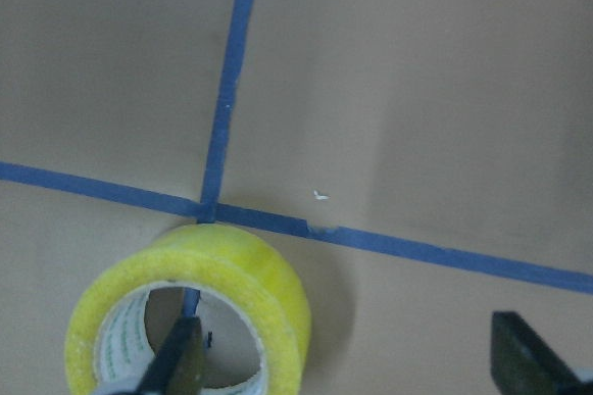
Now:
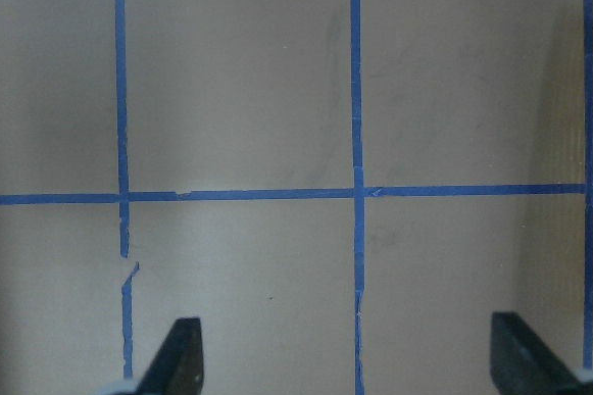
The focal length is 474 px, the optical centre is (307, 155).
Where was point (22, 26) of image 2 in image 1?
out of view
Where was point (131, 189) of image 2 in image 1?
[223, 199]
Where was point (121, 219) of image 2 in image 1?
hidden
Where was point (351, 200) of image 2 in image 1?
out of view
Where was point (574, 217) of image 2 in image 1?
out of view
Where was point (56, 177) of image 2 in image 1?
[91, 145]
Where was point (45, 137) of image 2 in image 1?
[84, 66]
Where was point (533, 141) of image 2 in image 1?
out of view
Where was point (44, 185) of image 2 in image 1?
[66, 155]
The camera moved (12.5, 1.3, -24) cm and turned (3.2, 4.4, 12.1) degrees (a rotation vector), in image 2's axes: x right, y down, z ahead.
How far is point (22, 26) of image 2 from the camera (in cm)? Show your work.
Match in image 1: out of view, so can't triangulate
Estimated depth ≈ 48.2 cm
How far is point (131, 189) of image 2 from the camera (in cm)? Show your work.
Match in image 1: (223, 199)
Lens distortion: small
Corrected for the turn = (223, 199) rotated by (-3.2, -4.4, -12.1) degrees = (199, 248)
Shift in x = 199 − 131 = 68 px
Pixels from centre = 199 − 307 = -108 px
Depth = (focal length × move right − pixels from centre × move ahead) ÷ shift = (474 × 12.5 − (-108) × (-24)) ÷ 68 = (5925 − 2592) ÷ 68 = 3333 ÷ 68 = 49.0 cm
